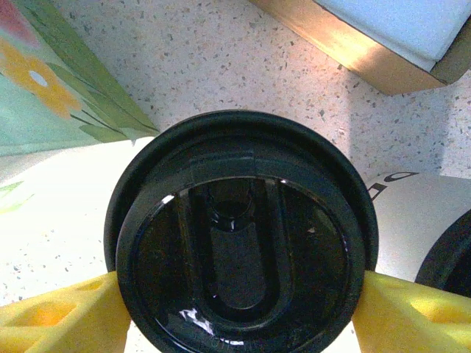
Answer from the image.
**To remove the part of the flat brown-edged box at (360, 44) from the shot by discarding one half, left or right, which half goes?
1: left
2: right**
2

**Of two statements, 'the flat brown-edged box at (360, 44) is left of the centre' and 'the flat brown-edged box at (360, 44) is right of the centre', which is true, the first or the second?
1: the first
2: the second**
2

